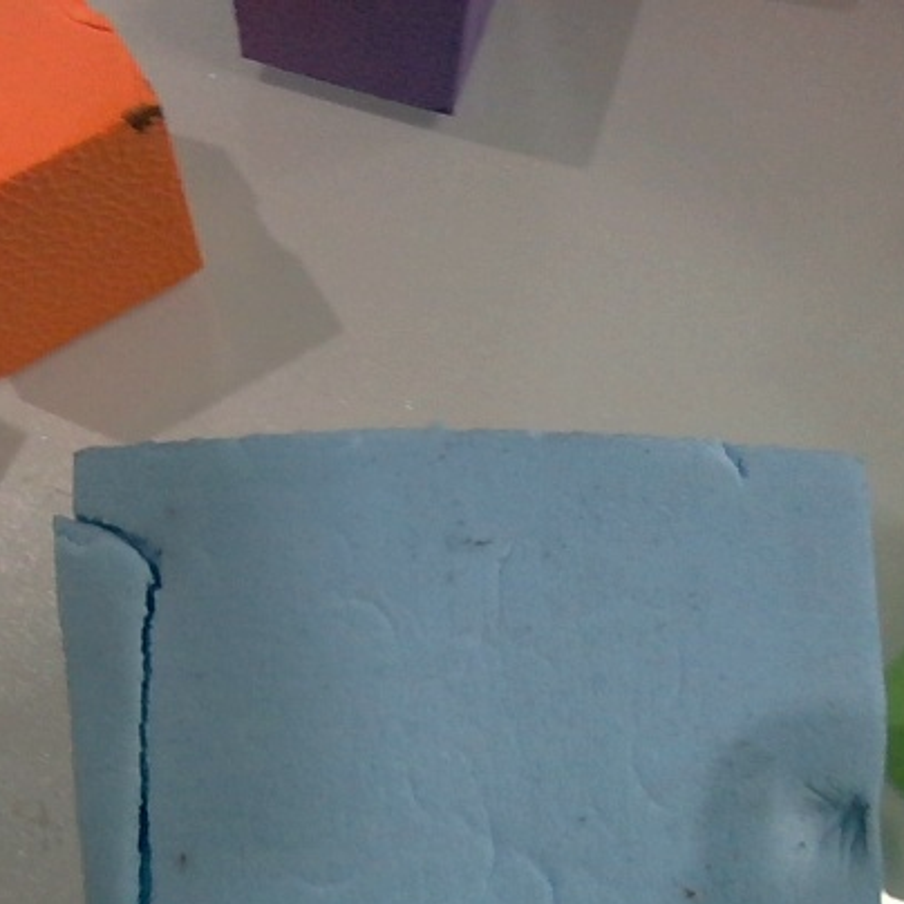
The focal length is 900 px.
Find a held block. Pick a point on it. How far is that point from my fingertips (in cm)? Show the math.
Where the fingertips would meet: pixel (398, 737), depth ~ 10.2 cm
Held block: pixel (500, 759), depth ~ 6.1 cm
Ahead = object depth - fingertip depth = 6.1 - 10.2 = -4.1 cm
Right of the fingertips ~ 0.3 cm
Down from the fingertips ~ -0.7 cm
Straight-line distance = sqrt(ahead**2 + right**2 + down**2) = sqrt((-4.1)**2 + 0.3**2 + (-0.7)**2) = 4.2 cm
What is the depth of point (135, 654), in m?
0.062
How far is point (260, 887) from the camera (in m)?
0.060
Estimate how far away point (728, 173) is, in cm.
23.3
